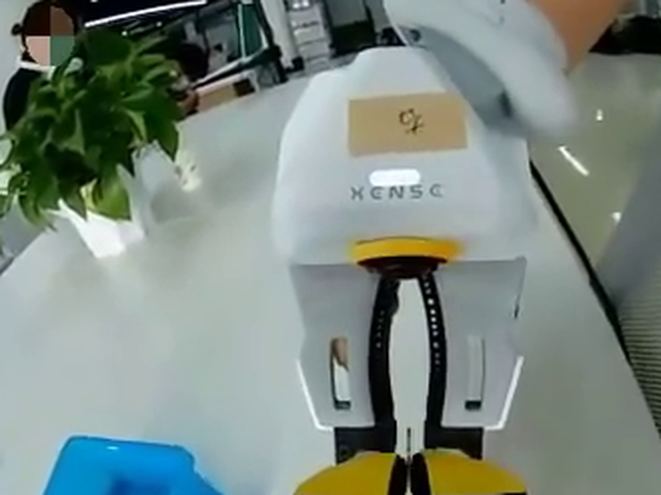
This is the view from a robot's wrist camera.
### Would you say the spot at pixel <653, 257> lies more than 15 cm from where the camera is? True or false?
True

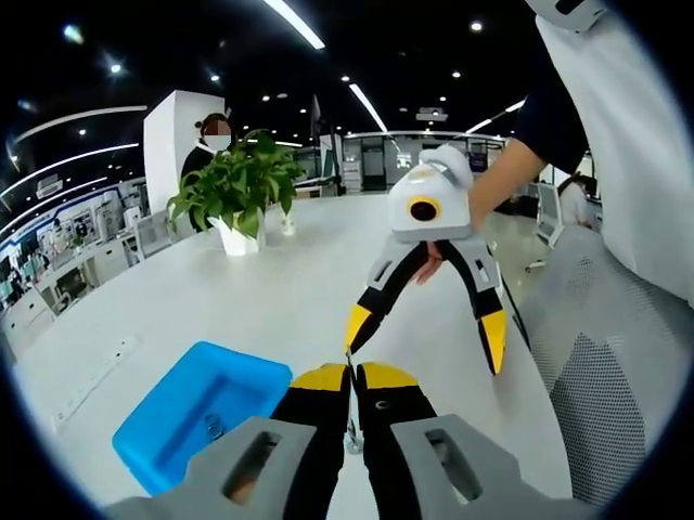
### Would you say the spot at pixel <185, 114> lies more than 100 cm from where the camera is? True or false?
True

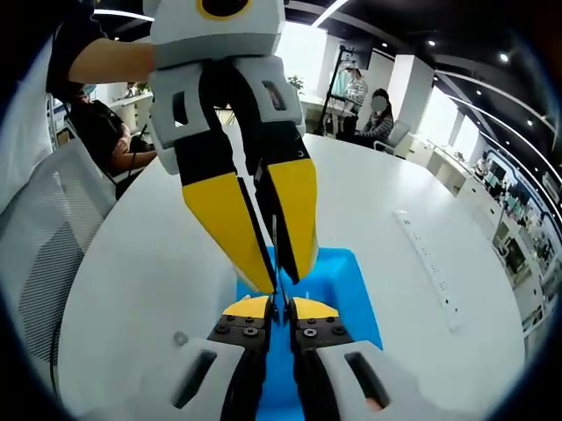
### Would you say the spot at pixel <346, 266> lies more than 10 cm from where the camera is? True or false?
True

